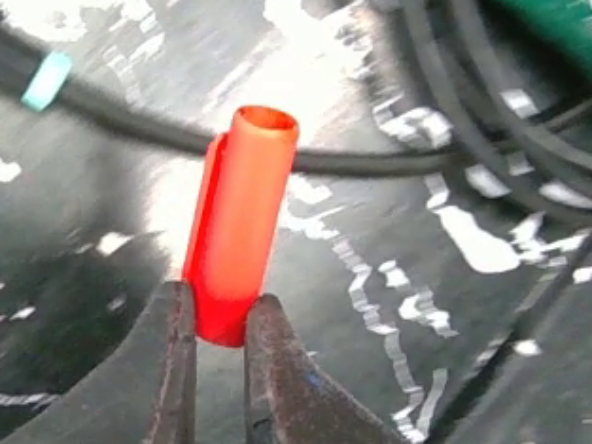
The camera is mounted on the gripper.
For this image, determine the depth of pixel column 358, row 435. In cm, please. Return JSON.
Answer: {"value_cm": 8.4}
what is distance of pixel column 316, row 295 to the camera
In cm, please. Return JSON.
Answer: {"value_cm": 20.7}
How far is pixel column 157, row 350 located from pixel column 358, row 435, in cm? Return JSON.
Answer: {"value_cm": 3.4}
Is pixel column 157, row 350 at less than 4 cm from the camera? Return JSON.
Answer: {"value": false}
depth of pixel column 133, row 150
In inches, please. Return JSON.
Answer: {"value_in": 7.4}
